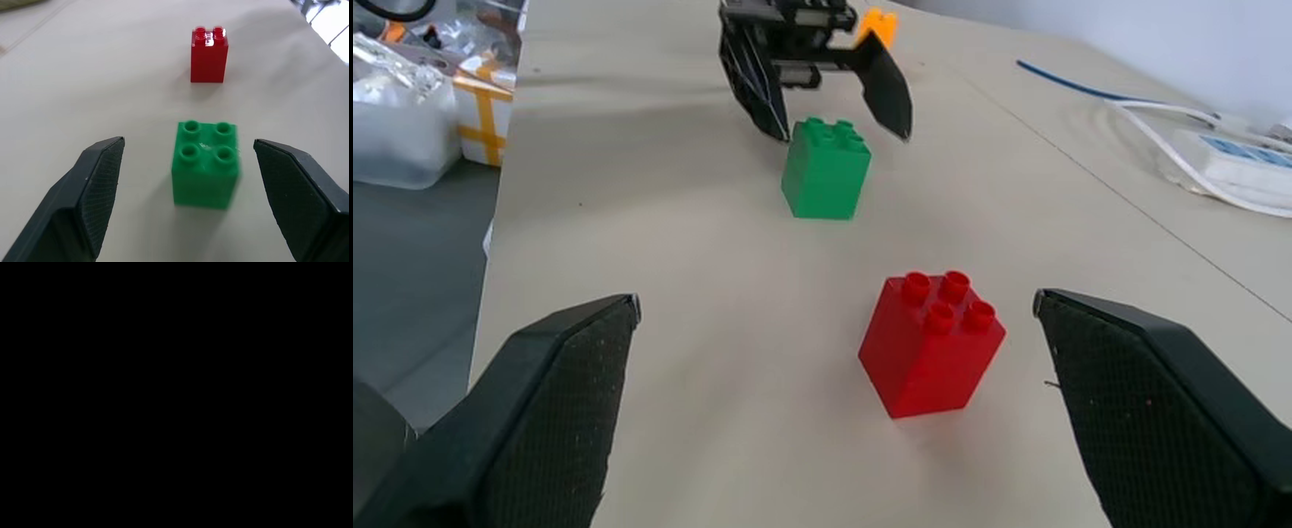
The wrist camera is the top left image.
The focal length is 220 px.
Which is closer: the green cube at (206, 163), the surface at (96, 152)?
the surface at (96, 152)
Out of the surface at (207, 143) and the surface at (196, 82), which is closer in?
the surface at (207, 143)
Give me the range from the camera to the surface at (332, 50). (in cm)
22.9 cm
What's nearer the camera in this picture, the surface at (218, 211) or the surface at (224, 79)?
the surface at (218, 211)
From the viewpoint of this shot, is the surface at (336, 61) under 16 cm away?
no
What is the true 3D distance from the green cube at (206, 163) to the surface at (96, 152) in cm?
4.9 cm
